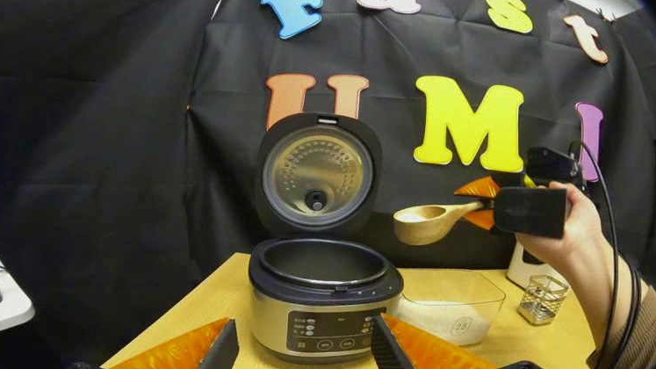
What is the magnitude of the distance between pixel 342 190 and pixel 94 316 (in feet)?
2.755

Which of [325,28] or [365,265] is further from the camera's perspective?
[325,28]

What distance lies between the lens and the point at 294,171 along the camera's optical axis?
0.460 meters

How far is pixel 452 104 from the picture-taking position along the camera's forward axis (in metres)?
0.695

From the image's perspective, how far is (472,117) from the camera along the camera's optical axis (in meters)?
0.682

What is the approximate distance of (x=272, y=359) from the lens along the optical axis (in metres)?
0.305

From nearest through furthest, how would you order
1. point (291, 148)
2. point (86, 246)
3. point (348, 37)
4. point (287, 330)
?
point (287, 330) → point (291, 148) → point (86, 246) → point (348, 37)

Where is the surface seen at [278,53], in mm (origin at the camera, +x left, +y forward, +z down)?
(154, 816, -495)

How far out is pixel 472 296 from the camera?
43.7cm

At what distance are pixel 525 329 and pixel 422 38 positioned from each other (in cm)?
89.2

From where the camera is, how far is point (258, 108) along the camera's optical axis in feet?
2.623

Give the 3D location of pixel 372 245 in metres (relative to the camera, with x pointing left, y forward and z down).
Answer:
(-0.130, 0.771, 0.197)

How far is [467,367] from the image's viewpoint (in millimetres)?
77

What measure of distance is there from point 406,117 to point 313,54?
370 millimetres

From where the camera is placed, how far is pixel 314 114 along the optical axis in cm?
41.5

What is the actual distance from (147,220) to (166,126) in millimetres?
331

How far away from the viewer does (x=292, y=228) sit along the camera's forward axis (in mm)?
460

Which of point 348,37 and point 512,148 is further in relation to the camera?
point 348,37

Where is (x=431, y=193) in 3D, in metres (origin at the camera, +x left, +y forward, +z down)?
(-0.286, 0.731, 0.025)

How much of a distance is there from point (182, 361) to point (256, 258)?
296 millimetres

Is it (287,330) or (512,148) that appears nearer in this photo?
(287,330)

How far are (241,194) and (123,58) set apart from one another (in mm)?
627

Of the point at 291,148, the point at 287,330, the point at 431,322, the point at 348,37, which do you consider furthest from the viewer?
the point at 348,37
